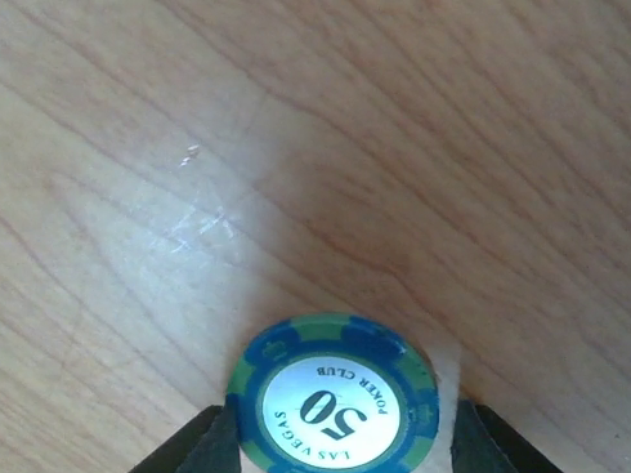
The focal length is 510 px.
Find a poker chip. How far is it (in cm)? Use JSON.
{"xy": [334, 397], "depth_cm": 9.1}
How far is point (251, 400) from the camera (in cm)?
9.3
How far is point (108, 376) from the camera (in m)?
0.10
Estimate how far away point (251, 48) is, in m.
0.07
